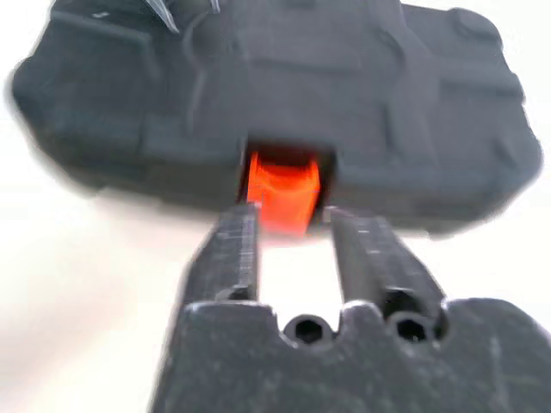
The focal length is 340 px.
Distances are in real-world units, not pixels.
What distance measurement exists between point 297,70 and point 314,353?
130 mm

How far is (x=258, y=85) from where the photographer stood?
145mm

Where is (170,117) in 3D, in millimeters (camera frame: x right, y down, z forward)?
(-40, -34, 133)

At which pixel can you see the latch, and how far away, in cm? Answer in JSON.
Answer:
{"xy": [283, 191], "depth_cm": 13.4}

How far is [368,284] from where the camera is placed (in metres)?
0.08

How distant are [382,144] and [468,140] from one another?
0.04 m

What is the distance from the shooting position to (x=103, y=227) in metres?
0.17

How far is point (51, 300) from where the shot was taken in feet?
0.49

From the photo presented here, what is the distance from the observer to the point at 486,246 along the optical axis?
18.9 centimetres

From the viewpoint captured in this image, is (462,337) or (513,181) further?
(513,181)

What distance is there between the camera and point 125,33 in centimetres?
15.1

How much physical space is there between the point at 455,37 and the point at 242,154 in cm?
13.6

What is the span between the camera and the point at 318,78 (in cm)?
15.1

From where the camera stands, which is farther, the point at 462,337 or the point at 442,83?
the point at 442,83

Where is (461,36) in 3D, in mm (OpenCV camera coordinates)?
(99, -89, 178)

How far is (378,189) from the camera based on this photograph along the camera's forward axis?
5.41 inches

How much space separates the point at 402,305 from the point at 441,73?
13.4 cm

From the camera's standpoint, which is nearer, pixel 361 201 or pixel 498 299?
pixel 498 299
